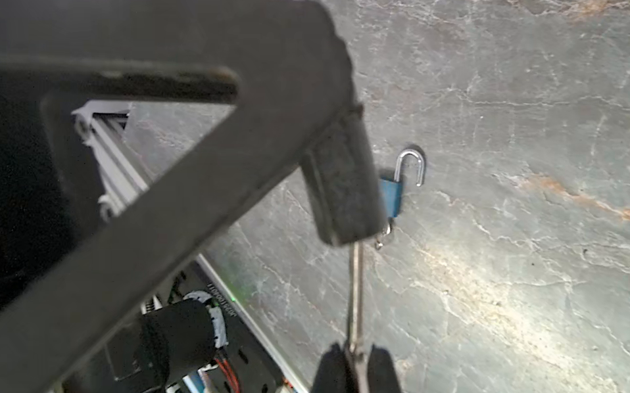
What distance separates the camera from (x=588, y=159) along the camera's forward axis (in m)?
0.24

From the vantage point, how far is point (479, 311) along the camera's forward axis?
29.8cm

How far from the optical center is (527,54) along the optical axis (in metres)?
0.26

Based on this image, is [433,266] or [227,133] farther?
[433,266]

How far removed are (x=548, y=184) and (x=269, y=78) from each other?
0.813ft

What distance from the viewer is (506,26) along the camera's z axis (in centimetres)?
26.0

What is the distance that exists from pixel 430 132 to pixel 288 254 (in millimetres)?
172

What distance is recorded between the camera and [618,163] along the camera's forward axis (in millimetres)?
233

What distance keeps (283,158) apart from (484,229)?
256 mm

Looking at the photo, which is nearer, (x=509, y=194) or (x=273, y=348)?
(x=509, y=194)

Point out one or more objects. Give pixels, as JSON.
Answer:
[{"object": "slim silver key", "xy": [354, 290]}]

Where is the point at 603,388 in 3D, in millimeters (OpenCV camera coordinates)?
(164, 100, 256)

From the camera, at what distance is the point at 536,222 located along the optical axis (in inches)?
10.47

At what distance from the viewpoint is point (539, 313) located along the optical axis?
0.27 metres

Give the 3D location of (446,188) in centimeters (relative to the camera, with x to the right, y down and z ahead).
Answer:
(9.2, -0.6, 30.2)

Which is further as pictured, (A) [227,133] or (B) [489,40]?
(B) [489,40]

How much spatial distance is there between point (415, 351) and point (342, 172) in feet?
0.97

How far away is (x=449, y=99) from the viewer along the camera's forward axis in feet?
0.96
